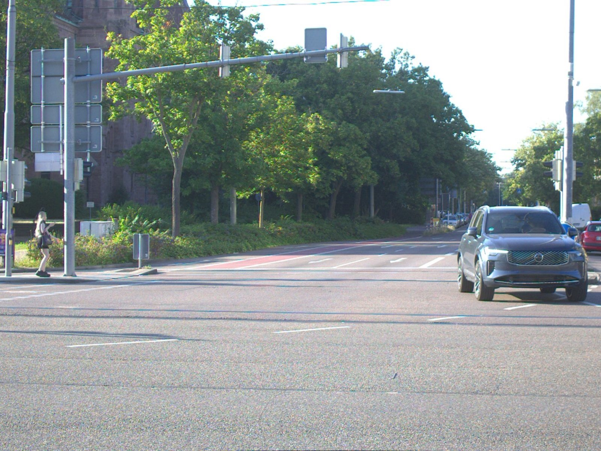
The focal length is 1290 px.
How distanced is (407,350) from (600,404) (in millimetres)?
4426

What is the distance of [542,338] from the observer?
15874 millimetres

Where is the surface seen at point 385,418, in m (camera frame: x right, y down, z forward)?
(0.61, 1.37, 9.23)

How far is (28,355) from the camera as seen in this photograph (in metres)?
13.2

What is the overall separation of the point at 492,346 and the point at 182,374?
4.42m

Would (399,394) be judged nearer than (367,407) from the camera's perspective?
No

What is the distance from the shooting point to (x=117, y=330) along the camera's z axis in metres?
16.4

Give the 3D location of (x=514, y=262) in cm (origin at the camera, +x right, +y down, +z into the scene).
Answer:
(379, 65, 2281)

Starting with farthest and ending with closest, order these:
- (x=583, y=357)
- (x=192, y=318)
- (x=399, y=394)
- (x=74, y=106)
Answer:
(x=74, y=106) > (x=192, y=318) > (x=583, y=357) > (x=399, y=394)

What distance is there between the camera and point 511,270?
75.1 feet

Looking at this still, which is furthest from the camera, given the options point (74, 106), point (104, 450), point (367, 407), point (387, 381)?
point (74, 106)

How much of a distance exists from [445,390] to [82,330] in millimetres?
6765

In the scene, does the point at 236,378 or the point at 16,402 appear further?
the point at 236,378

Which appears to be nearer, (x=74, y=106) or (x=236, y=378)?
(x=236, y=378)

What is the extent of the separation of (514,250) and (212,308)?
5771mm

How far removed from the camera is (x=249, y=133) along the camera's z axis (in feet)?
212

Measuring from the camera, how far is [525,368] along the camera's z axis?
1242 cm

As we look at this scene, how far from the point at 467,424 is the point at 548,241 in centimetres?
1425

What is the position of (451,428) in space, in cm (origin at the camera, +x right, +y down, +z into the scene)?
(103, 138, 880)

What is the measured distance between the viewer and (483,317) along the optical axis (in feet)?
64.6

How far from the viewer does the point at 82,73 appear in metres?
34.8

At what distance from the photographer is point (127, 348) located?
13942 mm

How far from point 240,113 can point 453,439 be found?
56.0 m
